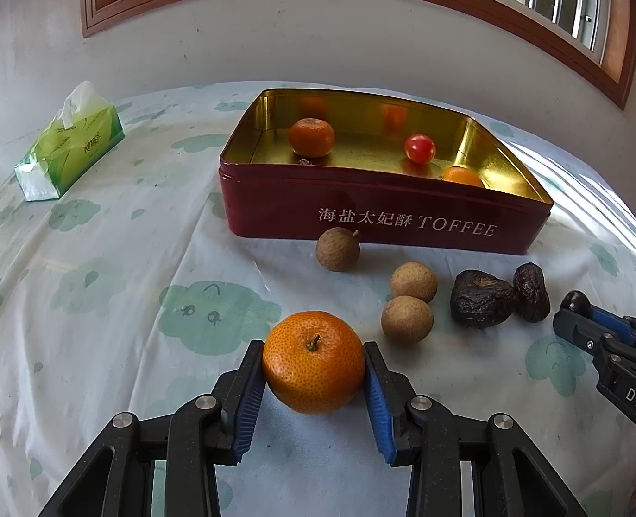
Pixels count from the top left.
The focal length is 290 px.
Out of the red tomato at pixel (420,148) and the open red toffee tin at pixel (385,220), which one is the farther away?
The red tomato
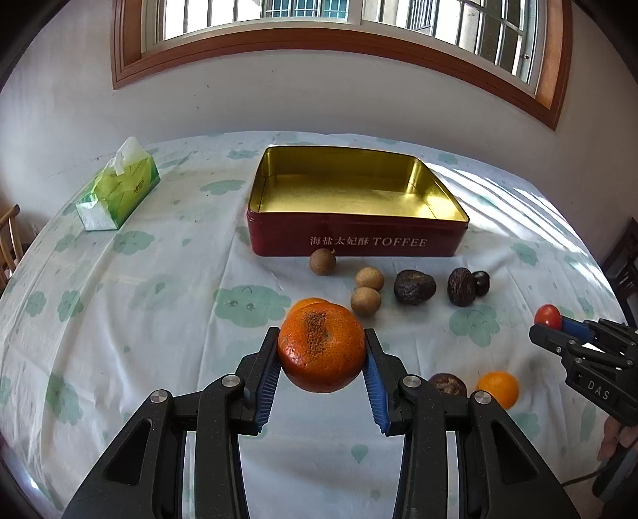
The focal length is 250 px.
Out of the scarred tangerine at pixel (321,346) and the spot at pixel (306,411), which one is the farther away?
The spot at pixel (306,411)
